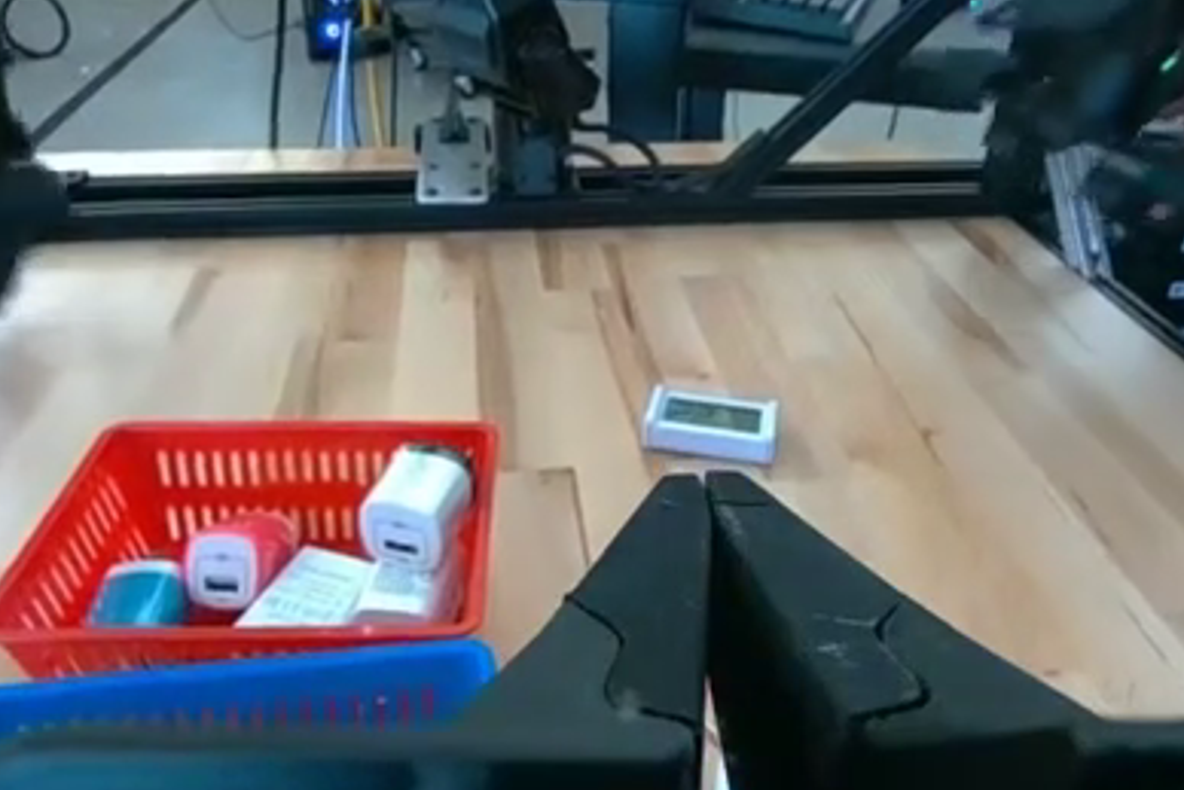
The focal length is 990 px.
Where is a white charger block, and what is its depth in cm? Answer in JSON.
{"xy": [416, 498], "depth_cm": 33.1}
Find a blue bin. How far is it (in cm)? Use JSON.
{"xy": [398, 684], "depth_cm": 28.8}
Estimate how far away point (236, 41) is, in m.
4.01
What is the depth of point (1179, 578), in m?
0.41
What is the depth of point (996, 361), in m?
0.56
